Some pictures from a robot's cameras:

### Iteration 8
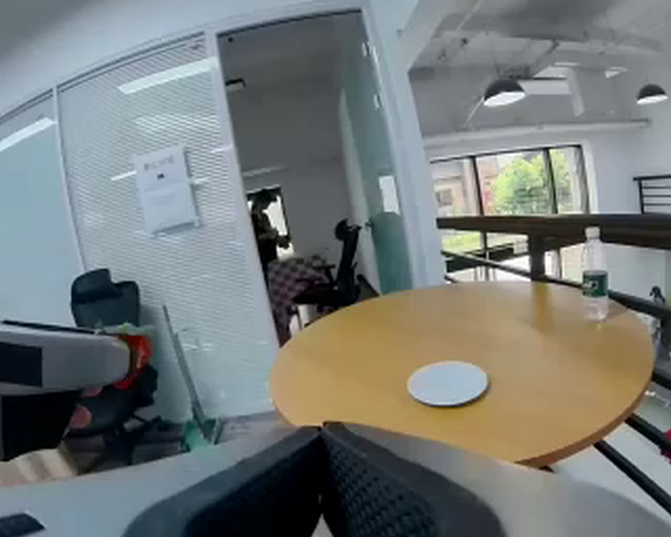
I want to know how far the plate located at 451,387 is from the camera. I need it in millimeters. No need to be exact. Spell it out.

five hundred sixty-one millimetres

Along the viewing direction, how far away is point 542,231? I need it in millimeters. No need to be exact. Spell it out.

one thousand thirty-five millimetres

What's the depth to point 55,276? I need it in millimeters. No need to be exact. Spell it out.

one thousand six hundred eighty-two millimetres


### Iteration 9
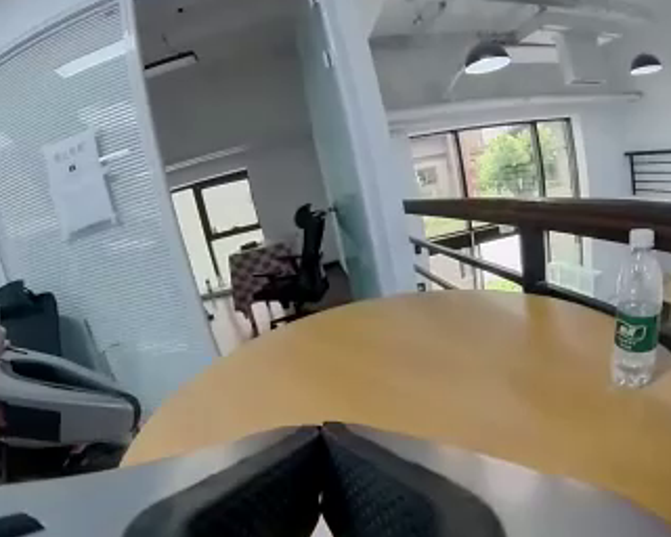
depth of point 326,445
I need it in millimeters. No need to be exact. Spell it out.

one hundred millimetres

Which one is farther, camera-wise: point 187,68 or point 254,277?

point 187,68

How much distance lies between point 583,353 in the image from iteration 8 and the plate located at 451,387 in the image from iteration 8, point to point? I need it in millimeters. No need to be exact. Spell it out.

three hundred one millimetres

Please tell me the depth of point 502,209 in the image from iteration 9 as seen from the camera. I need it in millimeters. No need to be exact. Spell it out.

eight hundred sixty-six millimetres

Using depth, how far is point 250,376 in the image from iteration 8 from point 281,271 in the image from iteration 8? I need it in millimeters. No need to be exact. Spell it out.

one thousand six hundred twenty-nine millimetres

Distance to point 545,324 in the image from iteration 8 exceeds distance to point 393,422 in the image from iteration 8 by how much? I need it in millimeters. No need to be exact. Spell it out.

two hundred twenty-one millimetres

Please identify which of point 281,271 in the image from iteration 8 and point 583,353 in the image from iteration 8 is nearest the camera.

point 583,353 in the image from iteration 8

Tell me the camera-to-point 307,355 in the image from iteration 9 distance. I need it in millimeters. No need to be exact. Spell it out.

seven hundred thirty-four millimetres

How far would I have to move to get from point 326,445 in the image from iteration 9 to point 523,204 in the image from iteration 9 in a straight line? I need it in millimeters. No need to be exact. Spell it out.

eight hundred seventy-five millimetres

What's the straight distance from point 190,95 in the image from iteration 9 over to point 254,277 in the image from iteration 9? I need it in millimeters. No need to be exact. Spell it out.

two thousand six hundred seventy millimetres

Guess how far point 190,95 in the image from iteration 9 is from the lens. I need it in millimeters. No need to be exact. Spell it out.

three thousand five hundred eighty-three millimetres

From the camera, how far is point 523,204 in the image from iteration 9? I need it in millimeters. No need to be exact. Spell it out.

seven hundred seventy-four millimetres

